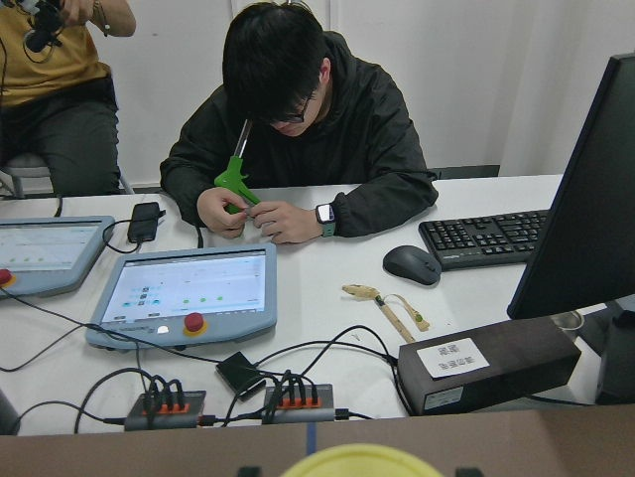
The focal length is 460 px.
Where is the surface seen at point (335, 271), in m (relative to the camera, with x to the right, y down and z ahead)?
(0.032, 0.064, 0.852)

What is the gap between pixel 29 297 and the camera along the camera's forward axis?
2.677ft

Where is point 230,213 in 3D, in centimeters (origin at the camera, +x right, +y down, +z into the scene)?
(-17.8, -4.8, 92.7)

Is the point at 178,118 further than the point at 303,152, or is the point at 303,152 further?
the point at 178,118

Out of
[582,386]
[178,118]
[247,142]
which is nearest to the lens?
[582,386]

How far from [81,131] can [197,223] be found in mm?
535

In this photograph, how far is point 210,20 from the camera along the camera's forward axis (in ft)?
6.568

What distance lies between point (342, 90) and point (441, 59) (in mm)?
1375

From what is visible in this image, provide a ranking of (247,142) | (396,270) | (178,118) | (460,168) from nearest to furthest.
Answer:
(396,270), (247,142), (178,118), (460,168)

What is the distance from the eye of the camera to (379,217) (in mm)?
946

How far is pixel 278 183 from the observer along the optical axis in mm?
1111

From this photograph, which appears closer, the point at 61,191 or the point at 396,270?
the point at 396,270

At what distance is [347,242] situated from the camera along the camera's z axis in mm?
922

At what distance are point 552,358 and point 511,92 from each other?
2.001 m

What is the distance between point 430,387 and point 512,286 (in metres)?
0.328

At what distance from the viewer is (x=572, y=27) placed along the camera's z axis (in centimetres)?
173.6

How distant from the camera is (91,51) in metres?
1.391

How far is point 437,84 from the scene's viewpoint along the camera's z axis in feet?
7.336

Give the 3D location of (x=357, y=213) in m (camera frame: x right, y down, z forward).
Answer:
(0.079, -0.048, 0.924)

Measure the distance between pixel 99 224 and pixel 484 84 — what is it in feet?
6.399

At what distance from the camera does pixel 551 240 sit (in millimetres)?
480

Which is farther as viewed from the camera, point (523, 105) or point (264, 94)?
point (523, 105)

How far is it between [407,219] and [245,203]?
1.118 feet
